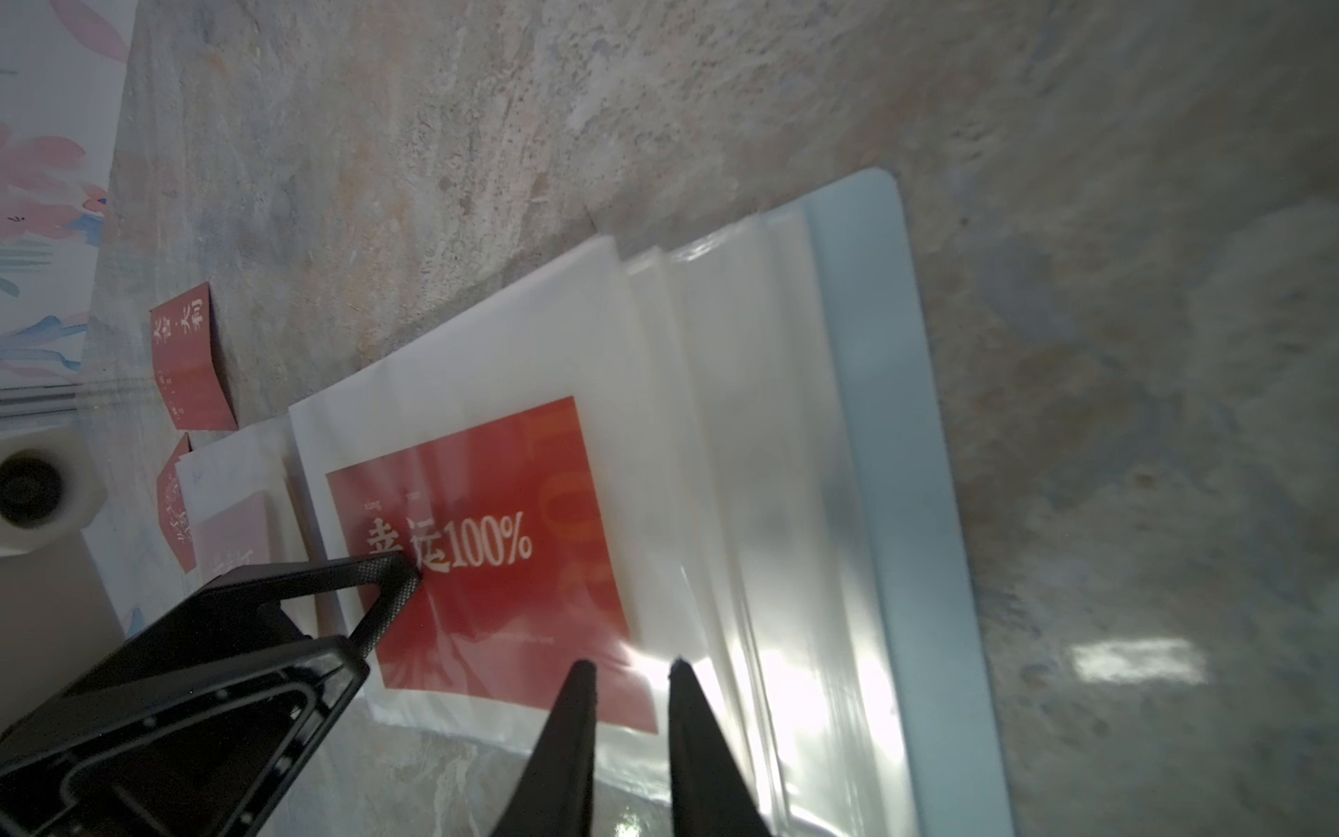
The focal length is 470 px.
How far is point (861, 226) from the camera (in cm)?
10.3
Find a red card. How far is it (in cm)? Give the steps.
Location: (481, 501)
Endpoints: (449, 436), (519, 703)
Size in pixels = √((519 - 449)² + (703 - 436)²) = 276 px
Physical size ≈ 9.5 cm
Depth = focal length · physical size / size in pixels = 470 · 9.5 / 276 = 16.2 cm
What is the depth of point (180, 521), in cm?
41.8
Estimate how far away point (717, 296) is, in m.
0.116
